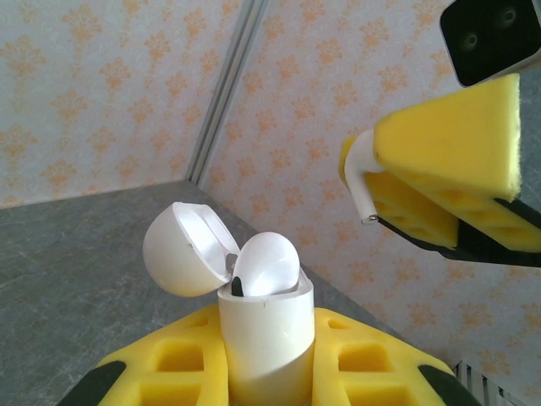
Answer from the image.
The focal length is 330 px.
Taking depth into account, what's the distance between the stem at (362, 190) and the case at (266, 334) (millimeters)? Number only. -> 74
Please identify which of the seated earbud at (272, 254) and the stem at (362, 190) is nearest the camera. -> seated earbud
Given the lid at (182, 249) and the spot at pixel (18, 113), return the one farther from the camera. -> spot at pixel (18, 113)
Please report the distance between the lens and the case at (266, 334). Report lengths in millimeters. Number only. -> 65
Straight-line distance, the seated earbud at (272, 254) to the lid at (182, 249) (millimeters)? Number only. -> 19
Tell me how much more distant the spot at pixel (309, 255) is than the spot at pixel (436, 245). Report lengths in millimeters. Number only. -> 622
